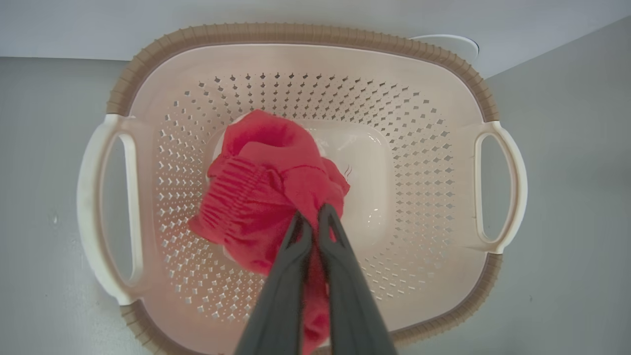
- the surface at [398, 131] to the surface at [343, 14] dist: 0.12 meters
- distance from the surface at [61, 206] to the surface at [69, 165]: 0.05 meters
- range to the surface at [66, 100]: 0.25 meters
